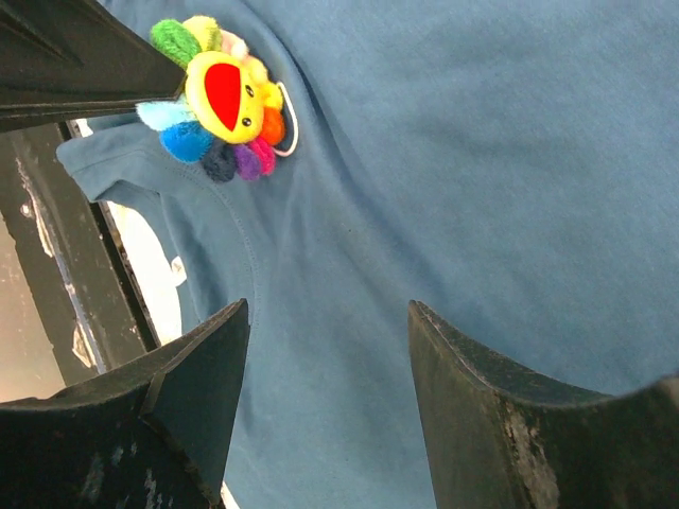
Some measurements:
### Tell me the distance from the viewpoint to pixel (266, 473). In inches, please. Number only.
9.6

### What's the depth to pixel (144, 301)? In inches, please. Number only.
11.5

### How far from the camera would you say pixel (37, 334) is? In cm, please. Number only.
37.4

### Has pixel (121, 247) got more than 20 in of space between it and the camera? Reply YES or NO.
NO.

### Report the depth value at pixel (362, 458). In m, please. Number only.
0.210

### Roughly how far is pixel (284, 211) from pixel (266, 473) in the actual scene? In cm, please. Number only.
15.5

